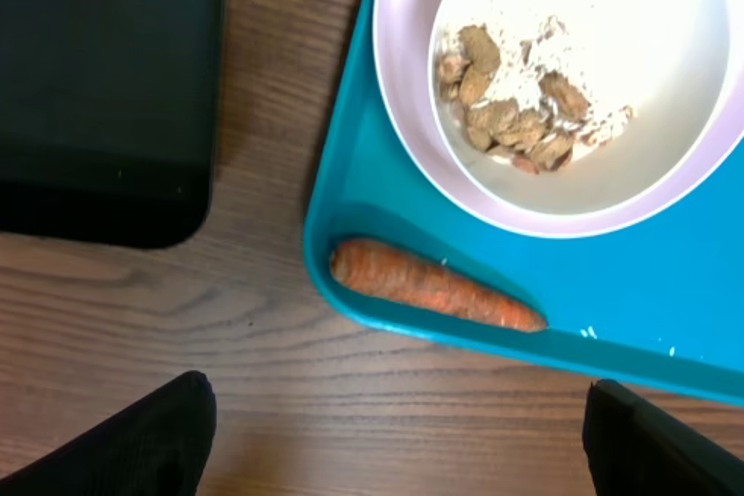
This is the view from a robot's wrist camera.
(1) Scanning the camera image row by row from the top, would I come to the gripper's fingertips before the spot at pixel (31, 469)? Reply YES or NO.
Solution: YES.
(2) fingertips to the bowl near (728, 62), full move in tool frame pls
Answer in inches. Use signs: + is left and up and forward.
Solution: (-5.1, +1.8, +5.1)
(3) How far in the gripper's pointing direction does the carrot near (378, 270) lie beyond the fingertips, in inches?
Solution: 5.0
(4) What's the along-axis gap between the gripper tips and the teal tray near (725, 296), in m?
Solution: 0.170
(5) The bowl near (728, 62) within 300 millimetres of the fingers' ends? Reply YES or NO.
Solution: YES.
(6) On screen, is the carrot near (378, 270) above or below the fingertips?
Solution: Above.
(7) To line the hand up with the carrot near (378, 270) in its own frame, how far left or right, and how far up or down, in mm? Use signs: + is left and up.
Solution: (+11, -49)
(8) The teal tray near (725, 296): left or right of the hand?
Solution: right
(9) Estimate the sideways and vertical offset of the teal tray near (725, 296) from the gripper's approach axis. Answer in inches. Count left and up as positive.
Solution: (-7.5, -3.7)
